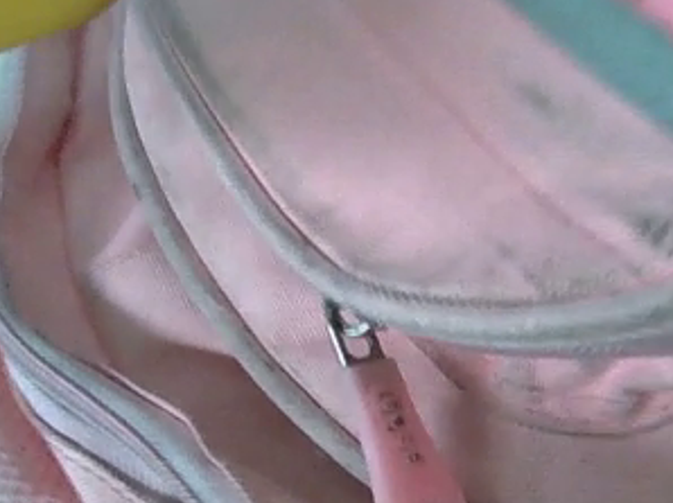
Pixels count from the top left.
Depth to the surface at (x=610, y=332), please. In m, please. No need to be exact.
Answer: about 0.10 m
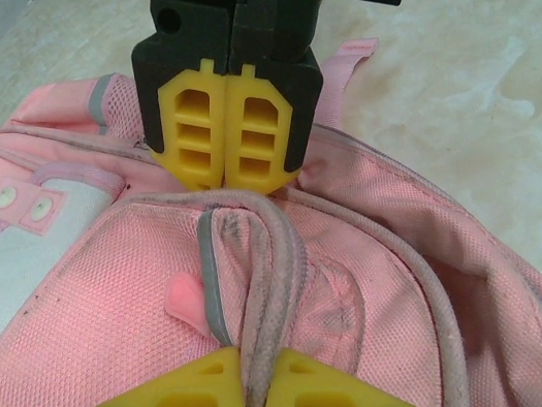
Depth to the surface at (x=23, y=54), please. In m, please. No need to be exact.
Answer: about 0.52 m
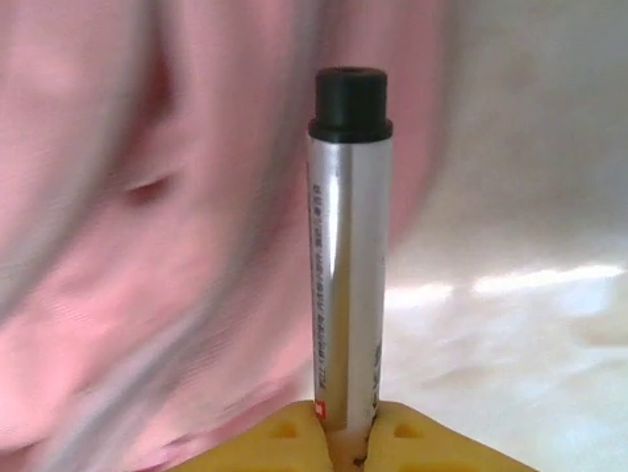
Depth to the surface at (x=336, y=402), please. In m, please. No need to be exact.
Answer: about 0.08 m
